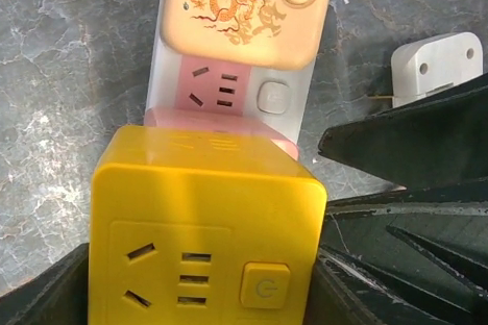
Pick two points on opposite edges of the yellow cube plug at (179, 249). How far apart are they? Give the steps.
True span ≈ 5.7 cm
Edges: (91, 246), (316, 254)
Span in the image = sqrt((316 - 91)^2 + (254 - 246)^2) = 225 px
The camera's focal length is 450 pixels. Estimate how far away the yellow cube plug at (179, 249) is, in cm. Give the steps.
Depth = focal length * true span / span in the image = 450 * 5.7 / 225 = 11.4 cm
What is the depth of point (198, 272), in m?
0.115
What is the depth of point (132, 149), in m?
0.122
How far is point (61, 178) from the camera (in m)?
0.251
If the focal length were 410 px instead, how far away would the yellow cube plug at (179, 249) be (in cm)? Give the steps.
Depth = focal length * true span / span in the image = 410 * 5.7 / 225 = 10.4 cm
